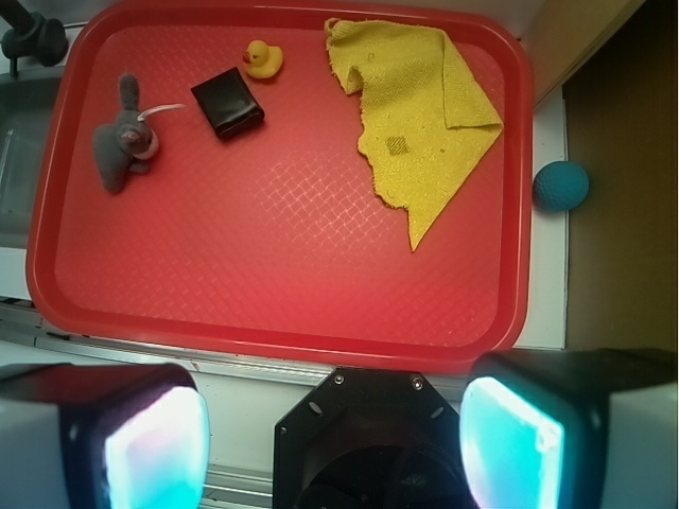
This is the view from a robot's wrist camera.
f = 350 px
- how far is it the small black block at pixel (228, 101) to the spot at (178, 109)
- About 57mm.
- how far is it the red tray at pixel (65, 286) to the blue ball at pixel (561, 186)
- About 429mm.
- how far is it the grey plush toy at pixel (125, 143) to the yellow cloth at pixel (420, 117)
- About 238mm.
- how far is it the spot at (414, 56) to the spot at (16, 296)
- About 420mm.
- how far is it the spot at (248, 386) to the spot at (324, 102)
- About 250mm.
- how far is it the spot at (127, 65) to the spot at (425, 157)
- About 290mm.
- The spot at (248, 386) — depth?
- About 287mm.
